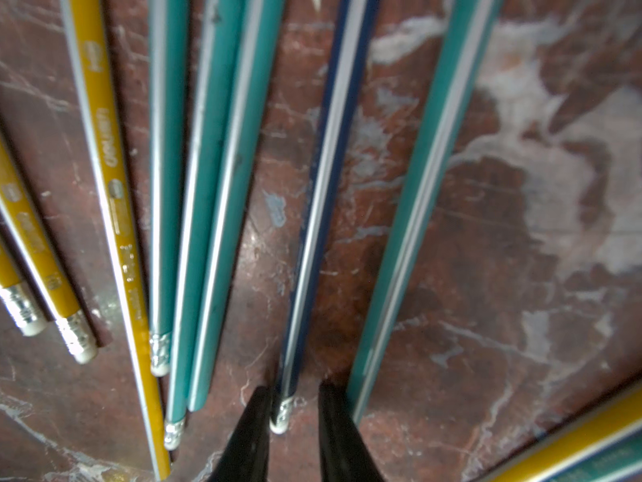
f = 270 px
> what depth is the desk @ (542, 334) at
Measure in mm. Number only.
79
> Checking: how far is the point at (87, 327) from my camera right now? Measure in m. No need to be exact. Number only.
0.09
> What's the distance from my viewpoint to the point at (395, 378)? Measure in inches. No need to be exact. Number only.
4
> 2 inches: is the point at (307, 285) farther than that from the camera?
Yes
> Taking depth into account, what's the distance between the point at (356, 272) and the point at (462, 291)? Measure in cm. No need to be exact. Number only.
3
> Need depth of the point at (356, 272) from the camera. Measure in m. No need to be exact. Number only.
0.08
